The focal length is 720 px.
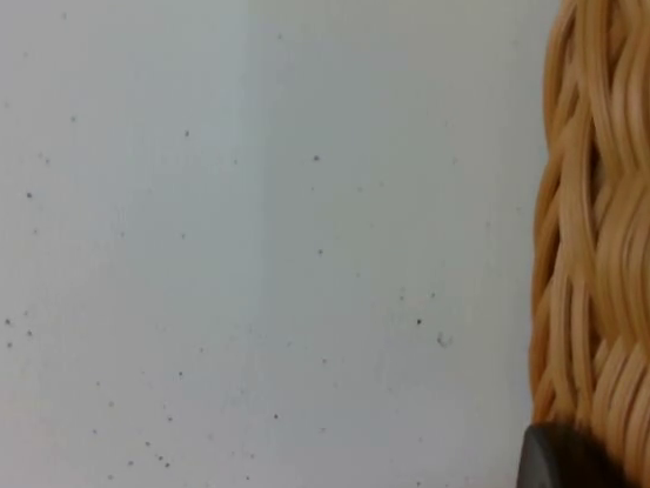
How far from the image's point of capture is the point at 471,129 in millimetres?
133

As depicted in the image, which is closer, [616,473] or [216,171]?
[616,473]

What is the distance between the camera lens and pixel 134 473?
128 millimetres

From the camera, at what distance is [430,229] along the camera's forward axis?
133 mm

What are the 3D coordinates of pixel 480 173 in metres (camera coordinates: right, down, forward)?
(0.029, -0.013, 0.134)

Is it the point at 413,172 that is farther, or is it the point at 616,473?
the point at 413,172

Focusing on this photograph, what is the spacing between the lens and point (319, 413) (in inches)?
5.20

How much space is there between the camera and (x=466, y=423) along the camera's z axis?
5.45 inches

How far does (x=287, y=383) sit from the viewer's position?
0.427 feet

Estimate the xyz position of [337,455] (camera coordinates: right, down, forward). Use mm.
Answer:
(2, 40, 133)

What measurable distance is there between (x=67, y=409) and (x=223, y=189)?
0.046 metres

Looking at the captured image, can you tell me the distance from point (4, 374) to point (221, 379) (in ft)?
0.118

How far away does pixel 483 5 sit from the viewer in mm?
131

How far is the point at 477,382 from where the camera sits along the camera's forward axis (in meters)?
0.138

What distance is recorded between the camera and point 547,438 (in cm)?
10.8

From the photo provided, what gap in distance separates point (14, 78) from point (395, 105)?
2.48 inches

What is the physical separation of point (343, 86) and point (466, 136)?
0.081 ft

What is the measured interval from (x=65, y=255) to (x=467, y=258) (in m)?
0.071

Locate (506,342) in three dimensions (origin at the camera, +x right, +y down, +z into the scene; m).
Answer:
(0.035, 0.019, 0.138)
